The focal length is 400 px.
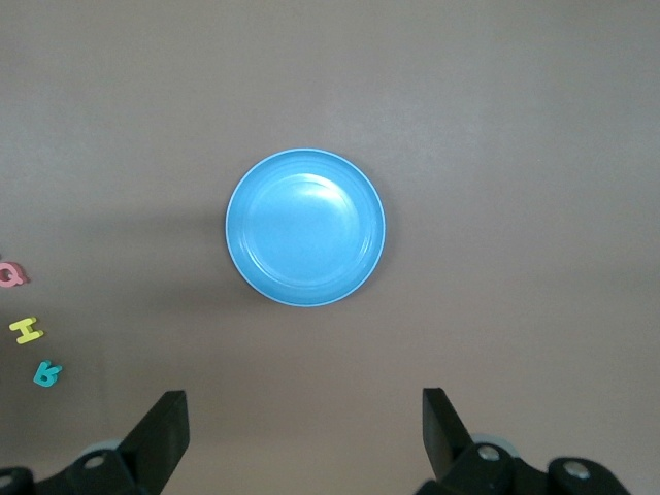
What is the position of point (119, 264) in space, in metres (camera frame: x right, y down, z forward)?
(-0.280, 0.020, 0.522)

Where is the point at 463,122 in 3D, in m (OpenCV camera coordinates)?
(0.164, -0.159, 0.497)

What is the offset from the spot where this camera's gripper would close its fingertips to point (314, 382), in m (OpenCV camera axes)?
(-0.015, 0.125, 0.391)

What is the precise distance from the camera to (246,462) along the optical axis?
0.576 metres

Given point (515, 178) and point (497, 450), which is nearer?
point (497, 450)

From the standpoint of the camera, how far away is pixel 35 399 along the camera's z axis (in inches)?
21.83

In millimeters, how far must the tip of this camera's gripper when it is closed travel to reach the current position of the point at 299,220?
361

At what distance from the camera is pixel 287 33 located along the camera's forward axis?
0.476 m

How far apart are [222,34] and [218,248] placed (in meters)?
0.261

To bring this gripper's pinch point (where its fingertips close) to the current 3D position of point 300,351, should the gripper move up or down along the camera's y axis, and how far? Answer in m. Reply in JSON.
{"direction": "down", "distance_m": 0.080}

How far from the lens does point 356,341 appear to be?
545 mm

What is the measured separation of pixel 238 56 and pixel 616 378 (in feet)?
2.195

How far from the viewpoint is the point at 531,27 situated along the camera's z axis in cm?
47.8

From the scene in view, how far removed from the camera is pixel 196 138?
1.627 ft

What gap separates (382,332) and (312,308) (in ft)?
0.327

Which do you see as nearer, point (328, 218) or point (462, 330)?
point (328, 218)

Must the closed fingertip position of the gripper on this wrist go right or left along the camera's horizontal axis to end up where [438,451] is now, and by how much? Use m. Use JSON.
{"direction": "right", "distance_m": 0.045}

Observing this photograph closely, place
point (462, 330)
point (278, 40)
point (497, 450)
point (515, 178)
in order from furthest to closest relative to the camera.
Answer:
point (462, 330), point (515, 178), point (278, 40), point (497, 450)

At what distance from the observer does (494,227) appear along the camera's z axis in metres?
0.520

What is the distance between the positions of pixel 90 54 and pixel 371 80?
34.2 centimetres

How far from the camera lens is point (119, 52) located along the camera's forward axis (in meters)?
0.477

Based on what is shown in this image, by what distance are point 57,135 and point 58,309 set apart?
0.749 ft

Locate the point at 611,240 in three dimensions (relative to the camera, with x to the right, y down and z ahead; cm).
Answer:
(37.0, -1.1, 52.5)

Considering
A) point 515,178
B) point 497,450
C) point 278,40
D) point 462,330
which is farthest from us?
point 462,330

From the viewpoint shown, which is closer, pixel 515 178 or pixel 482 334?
pixel 515 178

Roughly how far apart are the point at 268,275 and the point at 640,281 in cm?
50.1

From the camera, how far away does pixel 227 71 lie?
48.3 cm
